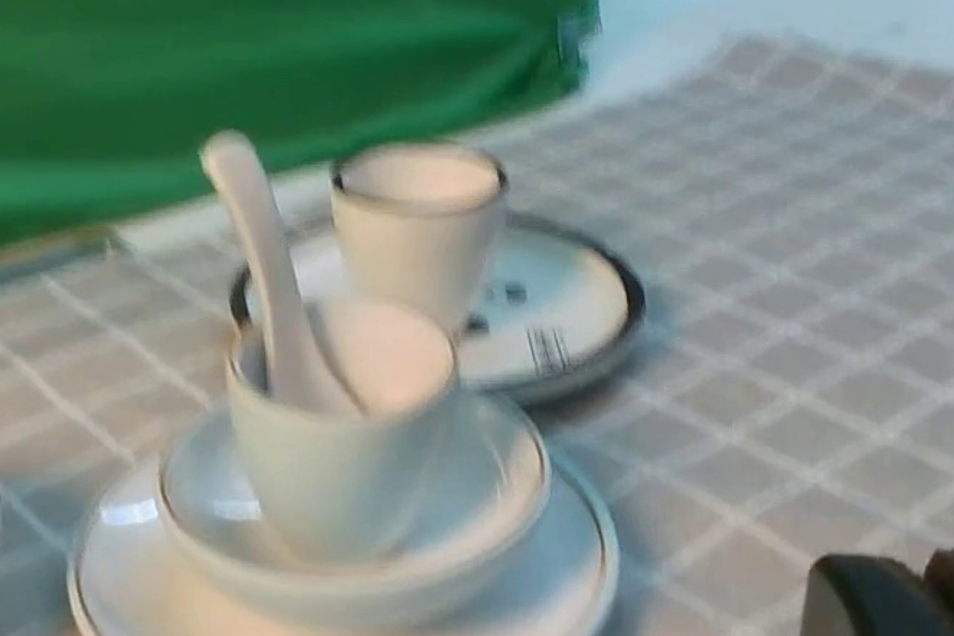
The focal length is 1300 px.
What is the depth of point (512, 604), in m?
0.419
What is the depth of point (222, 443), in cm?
44.4
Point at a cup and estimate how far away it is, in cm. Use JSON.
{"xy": [417, 191], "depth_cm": 57.2}
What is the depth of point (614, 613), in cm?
43.0
